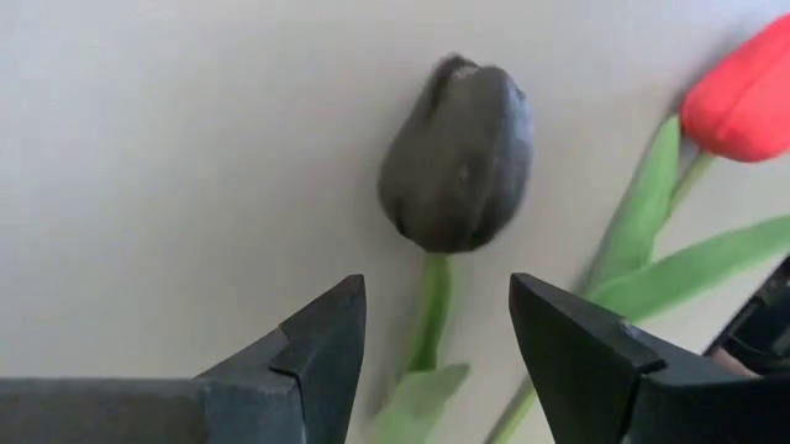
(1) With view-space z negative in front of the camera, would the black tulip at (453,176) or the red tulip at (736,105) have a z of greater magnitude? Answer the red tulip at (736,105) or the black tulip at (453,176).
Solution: The red tulip.
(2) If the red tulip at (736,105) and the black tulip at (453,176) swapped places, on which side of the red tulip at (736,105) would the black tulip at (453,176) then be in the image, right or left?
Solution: Right.
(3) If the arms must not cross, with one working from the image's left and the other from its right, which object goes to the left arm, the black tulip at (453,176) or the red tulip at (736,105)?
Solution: The black tulip.
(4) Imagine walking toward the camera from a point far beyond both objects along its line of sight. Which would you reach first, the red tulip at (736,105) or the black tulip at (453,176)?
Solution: The red tulip.
